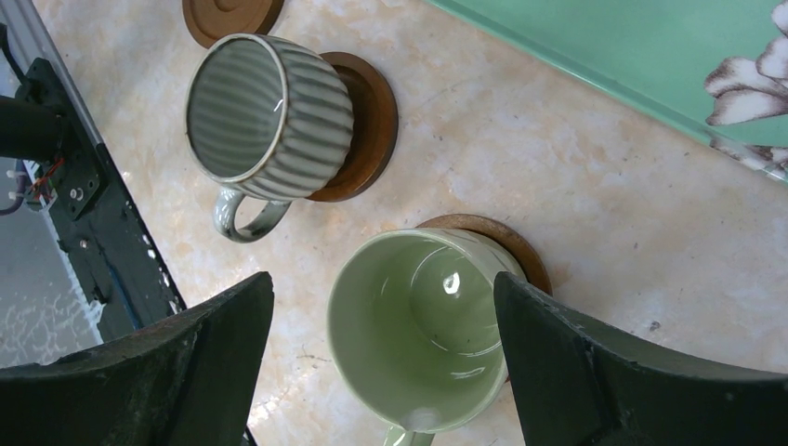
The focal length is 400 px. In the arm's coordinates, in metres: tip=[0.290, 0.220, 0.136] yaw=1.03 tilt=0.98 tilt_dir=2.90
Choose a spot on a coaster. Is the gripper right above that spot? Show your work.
Coaster: at (375, 116)
Where the gripper would land: (460, 267)
Error right in the image ~ -0.058 m
Error up in the image ~ 0.102 m
Image right, in the arm's axes = (cos(yaw), sin(yaw)) = (cos(1.03), sin(1.03)) = (0.515, 0.857)
Image up, in the arm's axes = (-sin(yaw), cos(yaw)) = (-0.857, 0.515)
Move = error right * image right + error up * image up = -0.058 * (0.515, 0.857) + 0.102 * (-0.857, 0.515) = (-0.117, 0.003) m
New position = tip + move = (0.290, 0.220) + (-0.117, 0.003) = (0.173, 0.223) m
Distance to move = sqrt((-0.117)**2 + 0.003**2) = 0.117 m
Lined up (within 0.02 m)? 0.117 >= 0.02, so no
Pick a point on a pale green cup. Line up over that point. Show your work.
Pale green cup: at (414, 339)
Where the gripper would land: (460, 267)
Error right in the image ~ -0.023 m
Error up in the image ~ -0.044 m
Image right, in the arm's axes = (cos(yaw), sin(yaw)) = (cos(1.03), sin(1.03)) = (0.515, 0.857)
Image up, in the arm's axes = (-sin(yaw), cos(yaw)) = (-0.857, 0.515)
Move = error right * image right + error up * image up = -0.023 * (0.515, 0.857) + (-0.044) * (-0.857, 0.515) = (0.026, -0.042) m
New position = tip + move = (0.290, 0.220) + (0.026, -0.042) = (0.316, 0.178) m
Distance to move = sqrt(0.026**2 + (-0.042)**2) = 0.049 m
Lined up before the move (within 0.02 m)? 0.049 >= 0.02, so no
